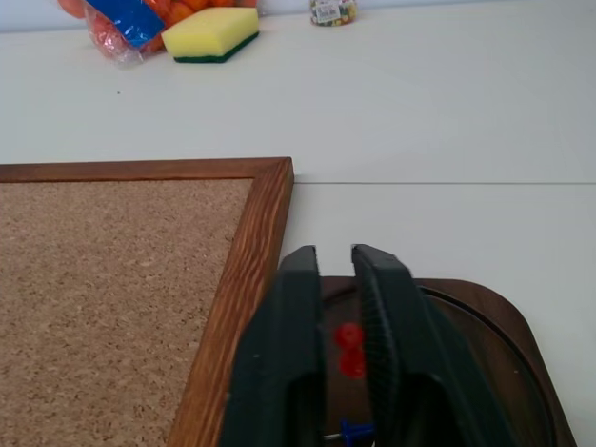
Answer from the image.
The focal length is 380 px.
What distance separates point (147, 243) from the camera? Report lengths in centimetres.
approximately 17.3 centimetres
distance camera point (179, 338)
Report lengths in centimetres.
approximately 13.5 centimetres
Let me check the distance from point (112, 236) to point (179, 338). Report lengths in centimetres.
approximately 7.3 centimetres
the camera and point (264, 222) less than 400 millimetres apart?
yes
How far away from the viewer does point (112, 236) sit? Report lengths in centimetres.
approximately 17.9 centimetres
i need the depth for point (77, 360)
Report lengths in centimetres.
approximately 13.1 centimetres
